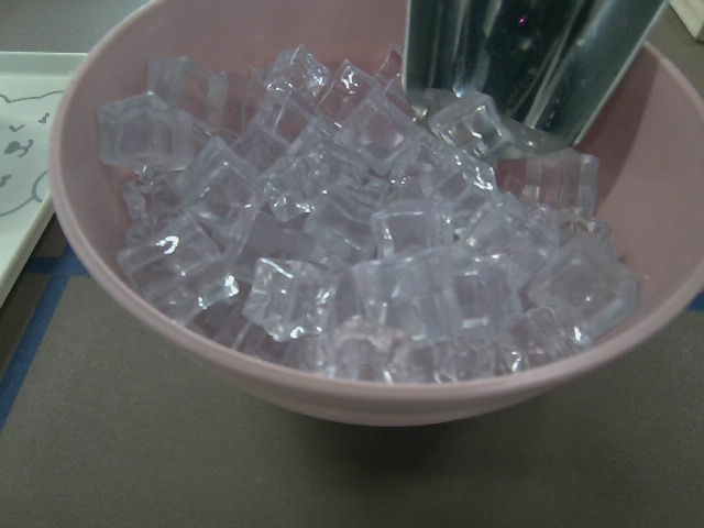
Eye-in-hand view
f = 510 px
**Question:** Is pixel (167, 173) at a shallower depth than pixel (688, 372)?
Options: Yes | No
**Answer:** Yes

**Question:** Compute the depth of pixel (132, 440) in camera coordinates.
Options: 297 mm | 198 mm | 444 mm | 666 mm
**Answer:** 198 mm

**Question:** How much farther into the scene does pixel (409, 102) lie than pixel (92, 156)?
Options: 65 mm | 142 mm
**Answer:** 65 mm

**Question:** Quick one: how much further out is pixel (355, 51) than pixel (134, 165)?
Options: 115 mm | 65 mm
**Answer:** 65 mm

